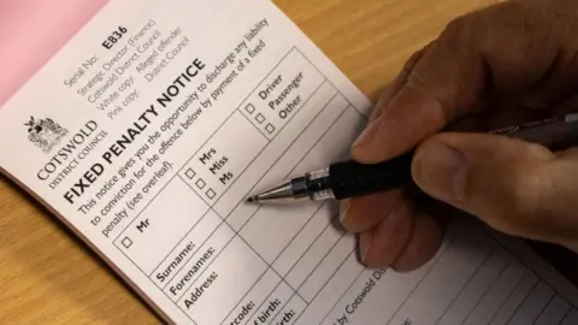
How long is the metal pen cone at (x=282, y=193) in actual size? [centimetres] 1.8 cm
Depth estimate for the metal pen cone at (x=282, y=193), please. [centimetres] 36.4 cm
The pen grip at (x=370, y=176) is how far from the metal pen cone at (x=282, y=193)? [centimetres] 2.7 cm
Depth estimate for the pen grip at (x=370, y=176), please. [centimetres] 35.7 cm
